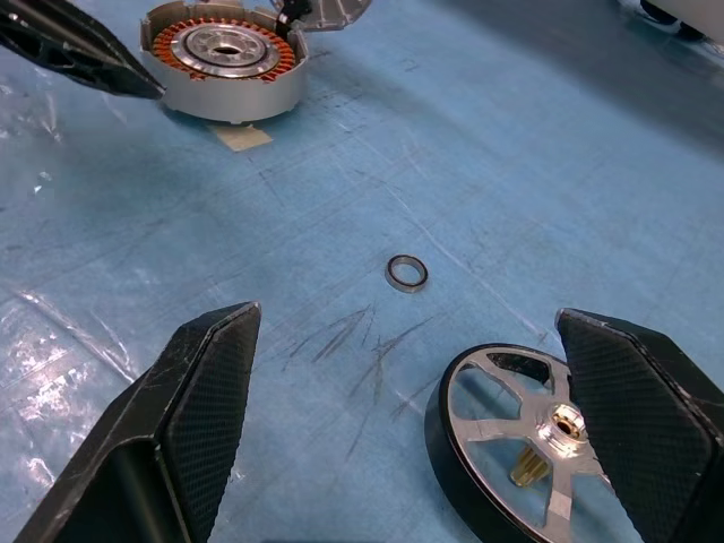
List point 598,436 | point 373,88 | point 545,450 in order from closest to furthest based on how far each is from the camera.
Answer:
point 598,436 → point 545,450 → point 373,88

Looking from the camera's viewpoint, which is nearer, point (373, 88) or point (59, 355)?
point (59, 355)

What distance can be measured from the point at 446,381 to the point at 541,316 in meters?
0.08

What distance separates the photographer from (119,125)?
24.3 cm

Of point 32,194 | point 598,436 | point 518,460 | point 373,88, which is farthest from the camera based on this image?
point 373,88

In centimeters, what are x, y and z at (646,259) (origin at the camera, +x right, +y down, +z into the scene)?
(16.6, -0.7, 25.0)

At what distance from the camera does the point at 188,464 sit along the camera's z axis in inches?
2.51

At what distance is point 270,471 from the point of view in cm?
14.6

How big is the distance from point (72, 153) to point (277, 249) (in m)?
0.12

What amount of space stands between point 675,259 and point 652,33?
0.39 metres

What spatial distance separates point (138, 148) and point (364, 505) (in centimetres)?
20.5

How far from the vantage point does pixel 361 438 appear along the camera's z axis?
0.16 m

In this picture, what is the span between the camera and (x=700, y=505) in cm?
6.0

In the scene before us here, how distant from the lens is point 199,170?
0.761ft

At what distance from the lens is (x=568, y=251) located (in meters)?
0.24

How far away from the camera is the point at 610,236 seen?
0.26 meters

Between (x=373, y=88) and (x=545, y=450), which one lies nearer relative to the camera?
(x=545, y=450)

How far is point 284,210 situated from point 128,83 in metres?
0.09

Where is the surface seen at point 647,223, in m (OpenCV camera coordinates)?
(0.182, -0.030, 0.273)

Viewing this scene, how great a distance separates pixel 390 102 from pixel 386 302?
17.0cm

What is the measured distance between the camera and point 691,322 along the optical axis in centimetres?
22.4

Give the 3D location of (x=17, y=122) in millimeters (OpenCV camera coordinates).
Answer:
(-176, -78, 229)

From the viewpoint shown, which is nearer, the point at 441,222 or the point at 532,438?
the point at 532,438
